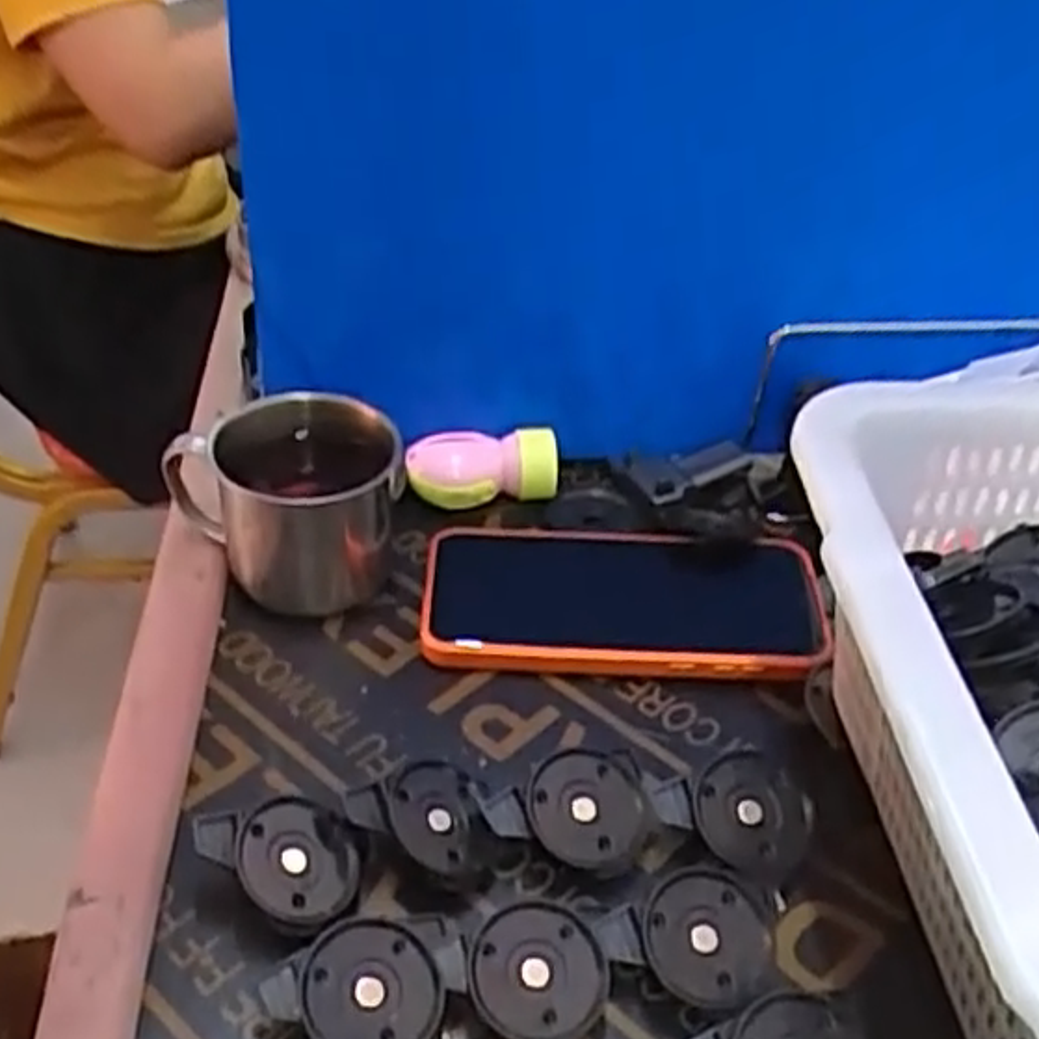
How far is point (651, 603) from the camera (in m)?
0.47
